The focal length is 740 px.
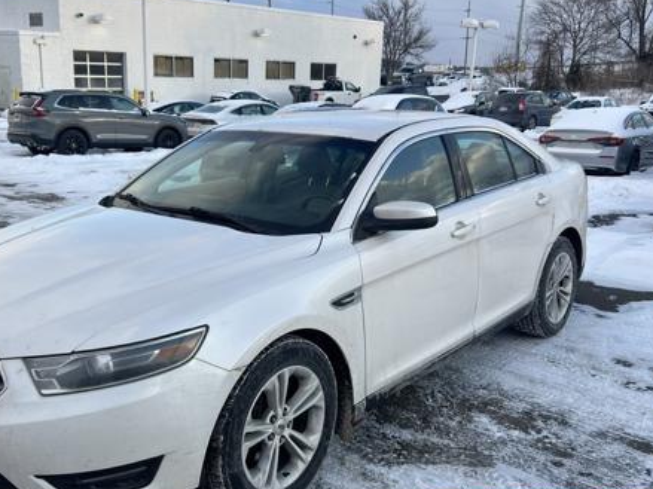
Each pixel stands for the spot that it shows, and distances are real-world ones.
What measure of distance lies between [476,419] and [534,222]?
1.49 metres

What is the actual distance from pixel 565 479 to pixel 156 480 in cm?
194

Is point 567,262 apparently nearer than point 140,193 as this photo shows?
No

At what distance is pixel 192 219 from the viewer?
3707mm

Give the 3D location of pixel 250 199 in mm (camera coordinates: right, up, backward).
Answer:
(-394, 231, -3815)

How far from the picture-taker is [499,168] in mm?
4774

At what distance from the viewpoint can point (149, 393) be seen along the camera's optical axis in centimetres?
253

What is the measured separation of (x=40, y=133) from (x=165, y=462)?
1542 cm

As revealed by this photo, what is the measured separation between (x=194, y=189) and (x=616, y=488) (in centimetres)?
260

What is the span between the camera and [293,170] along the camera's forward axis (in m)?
3.91

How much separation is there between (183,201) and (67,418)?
1.72 meters

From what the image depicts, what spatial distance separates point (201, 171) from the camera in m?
4.26

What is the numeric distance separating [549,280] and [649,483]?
1948mm

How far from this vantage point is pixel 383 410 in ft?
13.5

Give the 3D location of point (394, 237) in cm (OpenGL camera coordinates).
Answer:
(33, 4, -361)

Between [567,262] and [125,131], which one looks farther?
[125,131]

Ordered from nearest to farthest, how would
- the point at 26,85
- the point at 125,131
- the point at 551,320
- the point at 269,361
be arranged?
the point at 269,361 → the point at 551,320 → the point at 125,131 → the point at 26,85

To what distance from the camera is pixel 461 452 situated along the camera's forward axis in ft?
12.0

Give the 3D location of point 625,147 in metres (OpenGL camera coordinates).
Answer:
(5.55, 1.79, -14.04)

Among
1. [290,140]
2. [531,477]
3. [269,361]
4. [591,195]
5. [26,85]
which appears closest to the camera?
[269,361]

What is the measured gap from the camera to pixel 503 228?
14.7ft

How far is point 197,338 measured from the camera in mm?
2666

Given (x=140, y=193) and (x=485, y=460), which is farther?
(x=140, y=193)
